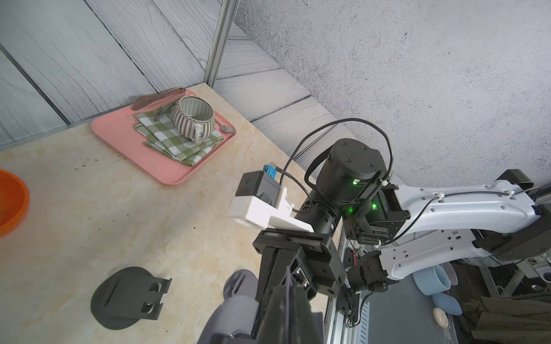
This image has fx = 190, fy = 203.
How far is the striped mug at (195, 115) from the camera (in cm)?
51.8
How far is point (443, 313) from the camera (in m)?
0.71
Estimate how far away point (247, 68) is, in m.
0.67
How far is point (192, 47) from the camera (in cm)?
57.5
